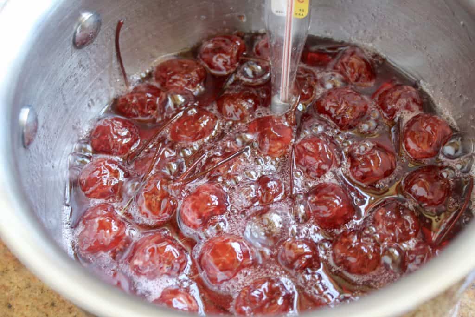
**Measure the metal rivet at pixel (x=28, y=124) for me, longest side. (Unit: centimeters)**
1.4 centimetres.

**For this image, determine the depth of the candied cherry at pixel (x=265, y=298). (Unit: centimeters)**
25.1 centimetres.

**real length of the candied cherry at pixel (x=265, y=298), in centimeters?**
2.1 centimetres.

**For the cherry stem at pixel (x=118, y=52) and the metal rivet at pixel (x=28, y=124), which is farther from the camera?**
The cherry stem.

